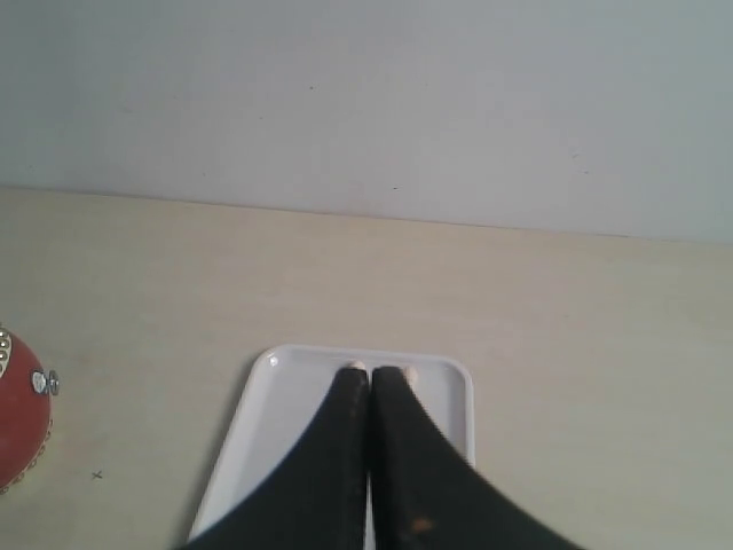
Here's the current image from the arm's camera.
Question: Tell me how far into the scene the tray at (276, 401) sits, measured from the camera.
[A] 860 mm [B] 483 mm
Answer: [B]

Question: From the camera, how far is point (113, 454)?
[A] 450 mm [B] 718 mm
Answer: [A]

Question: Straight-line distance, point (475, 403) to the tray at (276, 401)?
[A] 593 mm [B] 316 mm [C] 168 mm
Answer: [C]

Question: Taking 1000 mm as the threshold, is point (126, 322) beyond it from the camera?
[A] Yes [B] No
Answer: [B]

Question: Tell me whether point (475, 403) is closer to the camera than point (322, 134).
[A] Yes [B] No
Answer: [A]

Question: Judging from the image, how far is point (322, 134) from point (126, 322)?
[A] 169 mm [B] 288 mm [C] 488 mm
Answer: [B]

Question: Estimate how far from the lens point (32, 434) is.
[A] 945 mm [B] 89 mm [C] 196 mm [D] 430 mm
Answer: [D]

